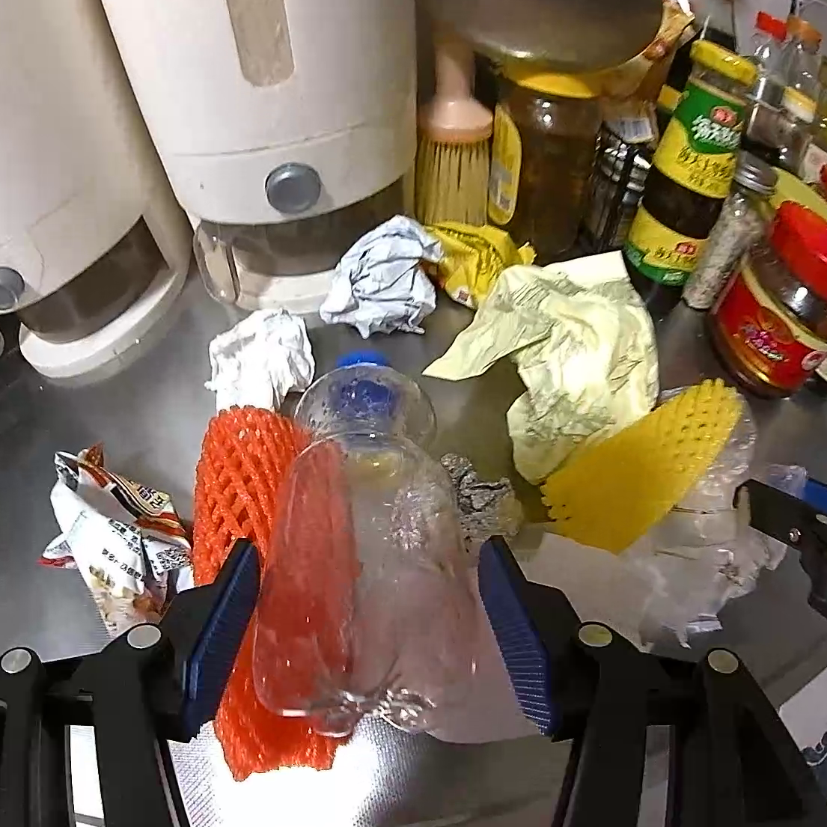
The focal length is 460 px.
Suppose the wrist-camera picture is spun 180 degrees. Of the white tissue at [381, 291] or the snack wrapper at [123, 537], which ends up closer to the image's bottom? the white tissue
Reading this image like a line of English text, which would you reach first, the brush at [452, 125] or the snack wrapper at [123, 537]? the snack wrapper
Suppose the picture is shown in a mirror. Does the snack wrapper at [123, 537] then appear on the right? yes
